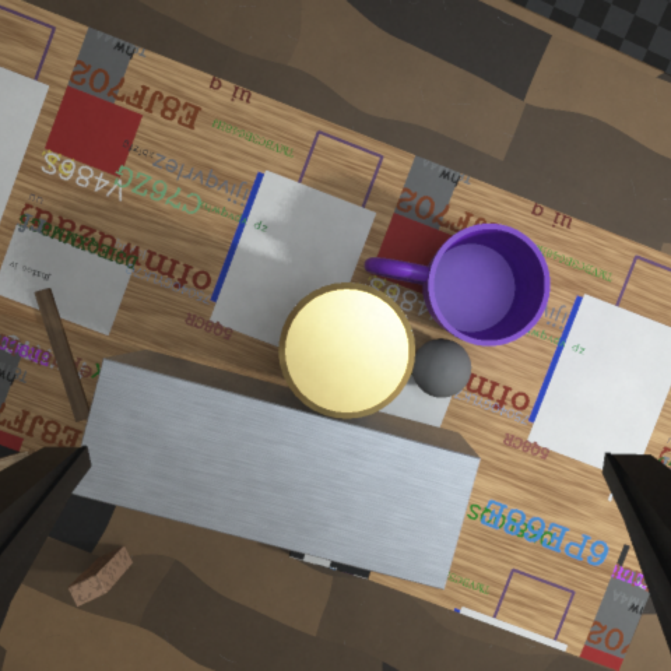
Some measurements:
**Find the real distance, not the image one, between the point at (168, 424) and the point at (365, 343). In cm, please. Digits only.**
12.6

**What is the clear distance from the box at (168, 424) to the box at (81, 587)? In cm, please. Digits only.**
5.7

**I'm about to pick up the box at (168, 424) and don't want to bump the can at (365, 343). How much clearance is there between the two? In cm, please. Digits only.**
0.5

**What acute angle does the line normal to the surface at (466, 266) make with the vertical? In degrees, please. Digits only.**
0

